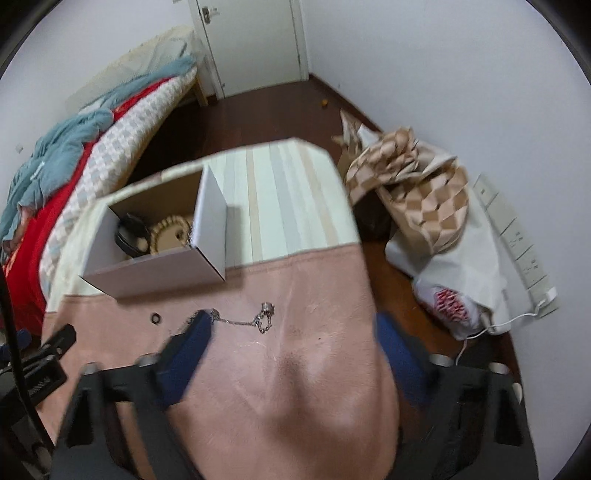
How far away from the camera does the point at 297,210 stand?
0.901 feet

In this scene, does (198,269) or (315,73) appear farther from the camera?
(315,73)

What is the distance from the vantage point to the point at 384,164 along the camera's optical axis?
1.820 ft

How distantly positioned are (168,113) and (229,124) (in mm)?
512

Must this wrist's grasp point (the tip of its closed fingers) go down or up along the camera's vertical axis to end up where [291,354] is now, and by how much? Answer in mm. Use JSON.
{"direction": "down", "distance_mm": 56}

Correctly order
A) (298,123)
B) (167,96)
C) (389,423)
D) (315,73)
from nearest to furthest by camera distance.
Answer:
(389,423)
(167,96)
(298,123)
(315,73)

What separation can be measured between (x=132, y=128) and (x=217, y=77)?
1.518 m

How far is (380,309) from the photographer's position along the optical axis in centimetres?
61.9

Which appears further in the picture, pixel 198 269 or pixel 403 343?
pixel 198 269

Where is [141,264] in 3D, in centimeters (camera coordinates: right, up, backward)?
(-14.5, -1.3, -18.2)

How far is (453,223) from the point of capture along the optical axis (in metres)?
0.468

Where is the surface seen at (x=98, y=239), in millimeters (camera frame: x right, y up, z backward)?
(-259, 16, -220)

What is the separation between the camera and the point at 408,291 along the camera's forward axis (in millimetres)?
631

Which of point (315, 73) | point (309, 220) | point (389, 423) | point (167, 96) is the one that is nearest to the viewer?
point (389, 423)

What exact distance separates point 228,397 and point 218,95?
7.866 ft

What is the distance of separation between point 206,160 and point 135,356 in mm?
334

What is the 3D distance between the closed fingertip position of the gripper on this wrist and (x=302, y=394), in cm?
9.6

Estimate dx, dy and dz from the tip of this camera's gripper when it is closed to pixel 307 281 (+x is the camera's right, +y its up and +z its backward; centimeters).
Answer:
(1.3, 0.6, -9.6)

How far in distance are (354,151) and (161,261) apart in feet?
2.381

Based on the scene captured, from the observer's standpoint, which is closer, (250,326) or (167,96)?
(250,326)

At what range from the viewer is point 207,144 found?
126.9cm

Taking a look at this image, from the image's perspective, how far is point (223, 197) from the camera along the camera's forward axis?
0.283m

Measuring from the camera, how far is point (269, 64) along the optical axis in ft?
5.258

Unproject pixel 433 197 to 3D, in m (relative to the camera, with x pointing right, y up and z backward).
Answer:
(0.388, 0.149, -0.537)

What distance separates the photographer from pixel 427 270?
545 mm

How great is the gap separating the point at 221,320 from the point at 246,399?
0.082 m

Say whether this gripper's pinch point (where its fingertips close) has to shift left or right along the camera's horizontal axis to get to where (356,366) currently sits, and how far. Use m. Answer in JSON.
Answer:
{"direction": "right", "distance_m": 0.054}
